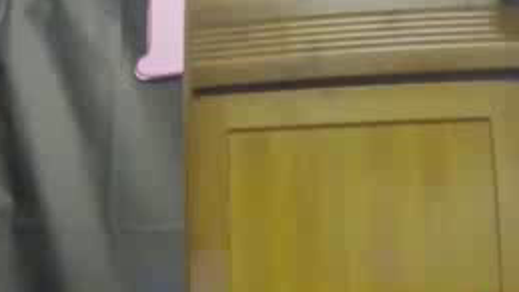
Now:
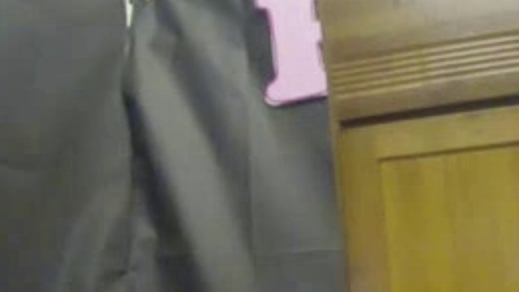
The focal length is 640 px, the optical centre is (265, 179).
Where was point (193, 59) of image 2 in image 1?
[67, 27]
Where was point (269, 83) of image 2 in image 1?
[140, 57]
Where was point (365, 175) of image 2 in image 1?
[213, 146]
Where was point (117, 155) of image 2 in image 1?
out of view
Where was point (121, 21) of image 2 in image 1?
out of view
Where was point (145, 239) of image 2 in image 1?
[2, 207]
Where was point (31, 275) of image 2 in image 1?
out of view
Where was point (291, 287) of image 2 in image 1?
[136, 256]
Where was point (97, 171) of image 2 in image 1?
out of view
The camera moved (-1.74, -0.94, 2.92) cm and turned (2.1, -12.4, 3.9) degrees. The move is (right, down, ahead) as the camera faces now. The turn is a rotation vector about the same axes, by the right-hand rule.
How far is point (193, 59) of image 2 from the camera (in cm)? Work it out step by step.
Same point in image 1: (67, 27)
Lens distortion: too large to triangulate
Depth ≈ 114.8 cm
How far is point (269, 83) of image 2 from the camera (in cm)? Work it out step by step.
Same point in image 1: (140, 57)
Lens distortion: too large to triangulate
Depth ≈ 109.8 cm
